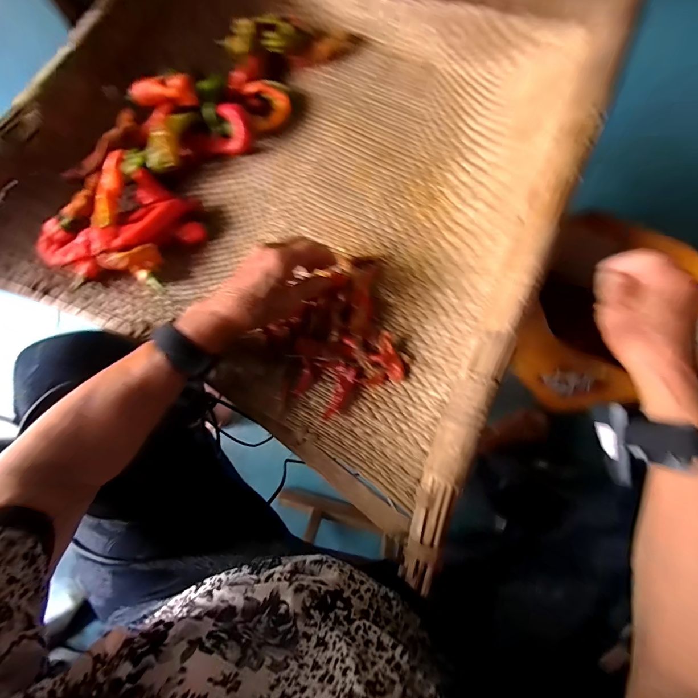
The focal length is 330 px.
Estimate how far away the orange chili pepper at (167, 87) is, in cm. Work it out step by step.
Endpoints: (127, 91), (195, 89)
Real span ≈ 8.2 cm
Span in the image = sqrt((195 - 127)^2 + (91 - 89)^2) = 68 px
Distance = focal length * real span / span in the image = 330 * 8.2 / 68 = 39.8 cm
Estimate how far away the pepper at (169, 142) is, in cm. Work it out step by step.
Endpoints: (178, 112), (157, 172)
Real span ≈ 8.1 cm
Span in the image = sqrt((178 - 157)^2 + (172 - 112)^2) = 64 px
Distance = focal length * real span / span in the image = 330 * 8.1 / 64 = 41.8 cm
